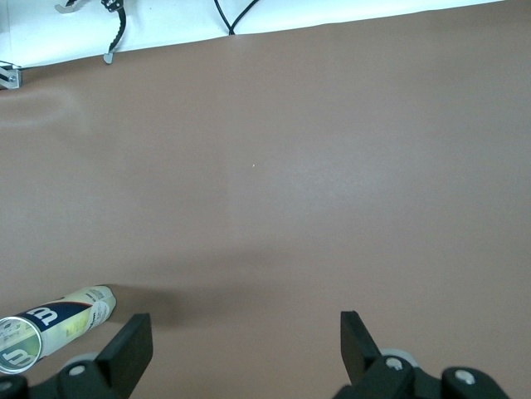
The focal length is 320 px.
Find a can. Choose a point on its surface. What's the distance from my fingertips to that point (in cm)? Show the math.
Where the fingertips would meet: at (246, 317), depth ≈ 16.4 cm
Can: at (31, 334), depth ≈ 42.9 cm
Forward = object depth - fingertip depth = 42.9 - 16.4 = 26.5 cm
Right of the fingertips ≈ -30.7 cm
Down from the fingertips ≈ 12.0 cm
Straight-line distance = sqrt(forward^2 + right^2 + down^2) = sqrt(26.5^2 + (-30.7)^2 + 12.0^2) = 42.3 cm
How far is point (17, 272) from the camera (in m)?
0.65
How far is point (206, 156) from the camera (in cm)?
63.6
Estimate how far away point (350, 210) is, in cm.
61.8
